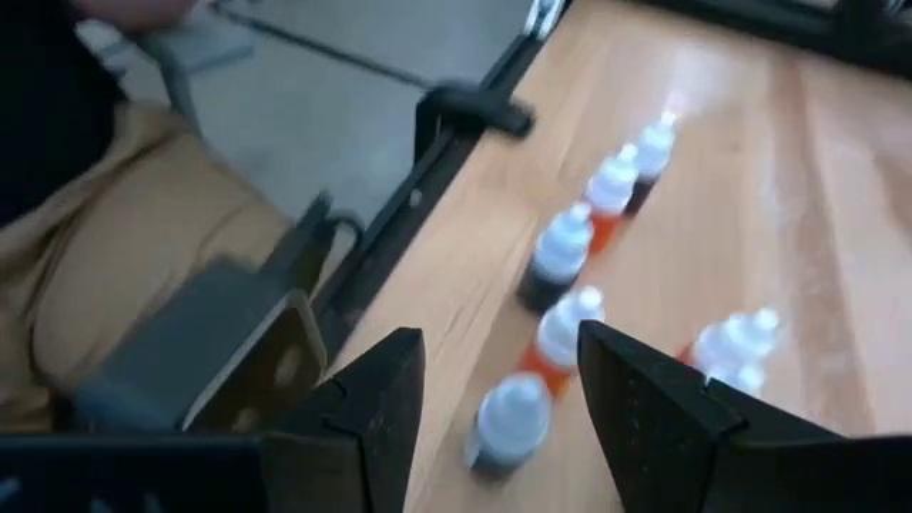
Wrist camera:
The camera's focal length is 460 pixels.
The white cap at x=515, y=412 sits 11.5cm from the camera.
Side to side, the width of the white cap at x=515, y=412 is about 1.9cm.
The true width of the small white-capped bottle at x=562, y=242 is 1.7cm.
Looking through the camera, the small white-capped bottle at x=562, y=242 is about 15.2cm away.
